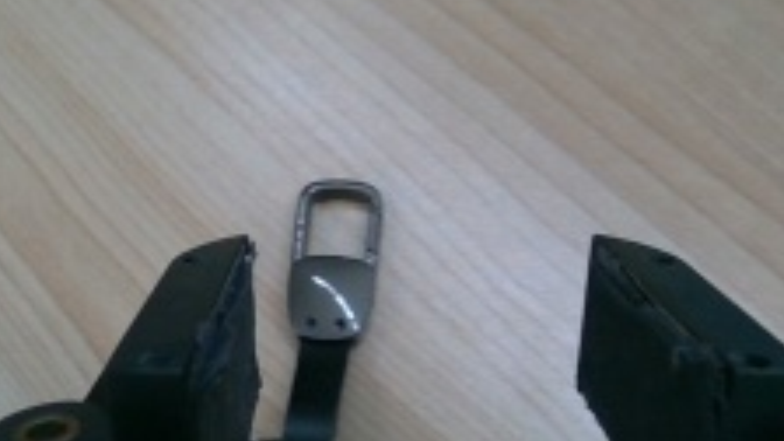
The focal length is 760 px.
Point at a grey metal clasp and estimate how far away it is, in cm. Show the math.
Pixel: (334, 278)
Edges: (291, 255), (375, 263)
Size in the image = sqrt((375 - 291)**2 + (263 - 255)**2) = 84 px
Physical size ~ 2.1 cm
Depth = focal length * physical size / size in the image = 760 * 2.1 / 84 = 19.0 cm
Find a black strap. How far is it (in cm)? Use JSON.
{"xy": [313, 411], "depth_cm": 16.4}
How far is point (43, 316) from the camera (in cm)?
19.1
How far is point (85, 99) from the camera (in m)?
0.213
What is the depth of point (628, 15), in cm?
20.9
